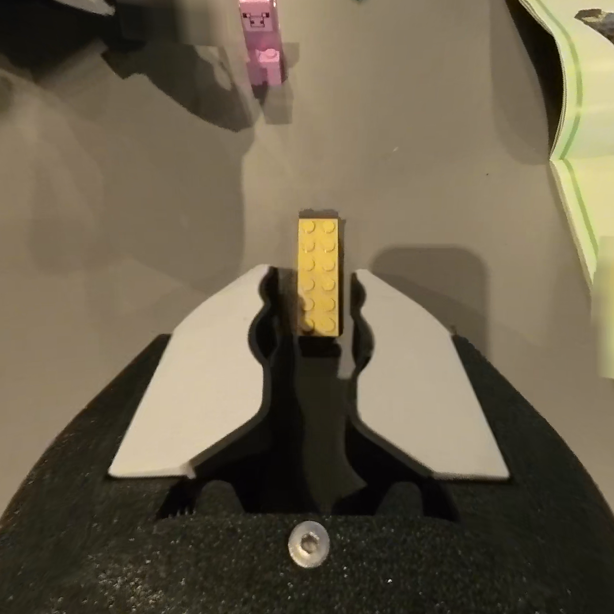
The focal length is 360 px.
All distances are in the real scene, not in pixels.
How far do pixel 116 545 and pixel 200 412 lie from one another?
0.085 feet

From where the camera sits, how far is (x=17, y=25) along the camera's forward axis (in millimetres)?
195

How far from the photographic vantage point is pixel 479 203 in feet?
0.523

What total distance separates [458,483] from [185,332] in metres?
0.070

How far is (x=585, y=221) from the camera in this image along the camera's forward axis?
152 mm

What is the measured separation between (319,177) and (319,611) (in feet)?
0.513

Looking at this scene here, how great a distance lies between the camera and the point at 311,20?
0.626ft

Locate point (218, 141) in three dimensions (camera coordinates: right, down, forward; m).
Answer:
(-0.043, -0.081, 0.172)

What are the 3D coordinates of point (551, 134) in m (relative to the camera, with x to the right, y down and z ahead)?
(0.118, -0.084, 0.168)

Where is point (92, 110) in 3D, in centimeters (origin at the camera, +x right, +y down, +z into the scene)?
(-10.8, -10.0, 17.9)

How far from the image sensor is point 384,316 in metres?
0.100

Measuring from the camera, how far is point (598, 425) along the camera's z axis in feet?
0.438

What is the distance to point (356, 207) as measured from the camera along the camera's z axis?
0.161 meters

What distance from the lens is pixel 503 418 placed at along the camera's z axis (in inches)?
2.84

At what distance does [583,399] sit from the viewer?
13.6 cm
